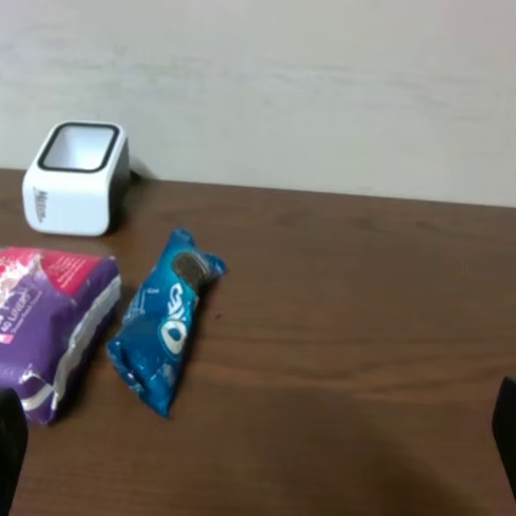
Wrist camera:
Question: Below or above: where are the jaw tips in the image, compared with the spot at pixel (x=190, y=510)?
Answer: above

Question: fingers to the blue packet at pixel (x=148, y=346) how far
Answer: 21.7 centimeters

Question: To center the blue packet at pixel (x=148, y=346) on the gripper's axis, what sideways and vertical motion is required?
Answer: left: 6.7 centimeters, down: 10.6 centimeters

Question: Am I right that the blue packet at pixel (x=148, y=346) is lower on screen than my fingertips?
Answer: no

